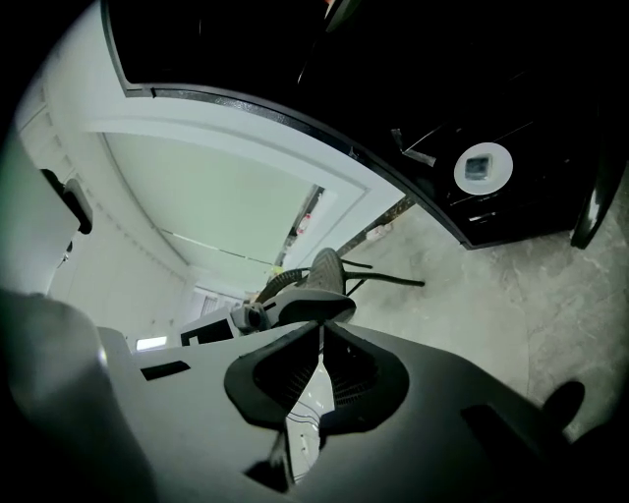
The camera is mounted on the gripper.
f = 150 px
### Estimate the distance between the camera and point x=407, y=200.
(a) 24.2 centimeters
(b) 67.1 centimeters
(c) 111.9 centimeters
(d) 40.3 centimeters
(b)

### For this image, determine the depth of point x=210, y=176.
(a) 82.8 centimeters
(b) 316.3 centimeters
(c) 42.4 centimeters
(d) 161.9 centimeters
(a)

### how far away is point x=202, y=182 from the camera in this shot
(a) 87.1 centimeters
(b) 54.2 centimeters
(c) 140.0 centimeters
(d) 225.2 centimeters
(a)

### What is the Euclidean distance between point x=407, y=200 and point x=202, y=182?
(a) 14.5 centimeters
(b) 64.5 centimeters
(c) 30.5 centimeters
(d) 136.4 centimeters
(d)

### what depth is point x=315, y=170 at
(a) 60.6 centimeters
(b) 115.9 centimeters
(a)

### Order point x=334, y=129 and point x=264, y=229 by distance to the camera: which is closest?
(a) point x=334, y=129
(b) point x=264, y=229
(a)

### What depth would a depth sensor at the camera report for point x=305, y=143?
(a) 51.1 centimeters
(b) 90.4 centimeters
(a)

### Distance between point x=315, y=170 and point x=210, y=176 please
(a) 80.4 centimeters
(b) 162.3 centimeters
(c) 327.7 centimeters
(d) 39.8 centimeters
(a)

